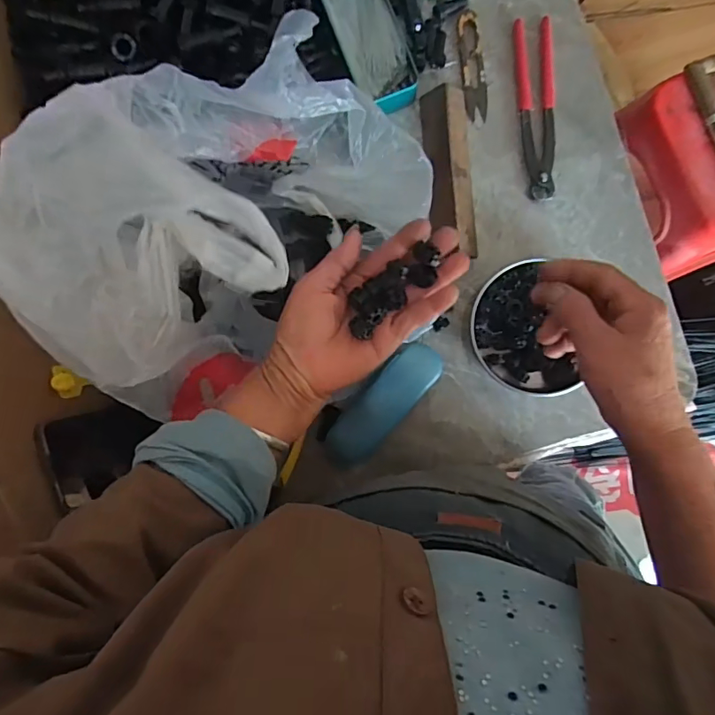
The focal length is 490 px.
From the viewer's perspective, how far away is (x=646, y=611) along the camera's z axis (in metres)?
0.205

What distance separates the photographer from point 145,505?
11.37 inches

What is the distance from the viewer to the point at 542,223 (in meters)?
0.547

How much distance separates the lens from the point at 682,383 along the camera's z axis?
55.6cm

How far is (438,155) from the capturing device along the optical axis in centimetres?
53.8

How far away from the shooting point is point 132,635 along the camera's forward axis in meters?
0.170

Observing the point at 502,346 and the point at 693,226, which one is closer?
the point at 502,346

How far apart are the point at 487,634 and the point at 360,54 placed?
55.4 cm

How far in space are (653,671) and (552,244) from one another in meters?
0.455

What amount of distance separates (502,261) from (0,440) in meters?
0.491

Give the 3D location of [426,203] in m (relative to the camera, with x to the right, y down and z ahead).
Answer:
(0.057, -0.128, 0.408)

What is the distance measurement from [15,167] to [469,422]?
46.1cm

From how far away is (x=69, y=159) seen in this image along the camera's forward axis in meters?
0.182

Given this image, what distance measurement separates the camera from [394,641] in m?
0.178

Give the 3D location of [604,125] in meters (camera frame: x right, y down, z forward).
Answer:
(0.279, -0.262, 0.555)

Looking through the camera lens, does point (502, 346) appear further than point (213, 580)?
Yes

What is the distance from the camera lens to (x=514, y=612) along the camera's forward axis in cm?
21.5

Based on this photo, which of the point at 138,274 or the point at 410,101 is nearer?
the point at 138,274

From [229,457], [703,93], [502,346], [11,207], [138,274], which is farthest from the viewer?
[703,93]

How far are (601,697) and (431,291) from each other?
0.259m

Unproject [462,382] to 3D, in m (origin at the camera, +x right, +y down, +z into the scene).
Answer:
(0.117, 0.028, 0.548)

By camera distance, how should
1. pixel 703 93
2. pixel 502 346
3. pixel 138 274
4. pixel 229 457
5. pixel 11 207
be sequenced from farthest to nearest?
pixel 703 93 → pixel 502 346 → pixel 229 457 → pixel 138 274 → pixel 11 207

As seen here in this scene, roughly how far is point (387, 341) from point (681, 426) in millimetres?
199
